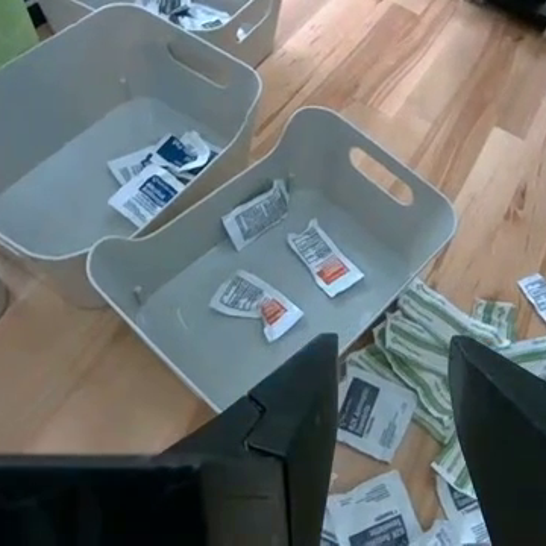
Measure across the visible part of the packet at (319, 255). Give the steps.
Real size ≈ 5.5 cm
Edge pixels: (300, 234), (347, 287)
Size in pixels = √((347 - 300)² + (287 - 234)²) = 71 px
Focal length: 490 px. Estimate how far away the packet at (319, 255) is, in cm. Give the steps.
Depth = focal length × real size / size in pixels = 490 × 5.5 / 71 = 38.0 cm
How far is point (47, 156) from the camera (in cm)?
37.2
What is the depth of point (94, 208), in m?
0.360
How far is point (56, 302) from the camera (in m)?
0.326
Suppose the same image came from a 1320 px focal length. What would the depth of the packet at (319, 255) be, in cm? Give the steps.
Depth = focal length × real size / size in pixels = 1320 × 5.5 / 71 = 102.3 cm
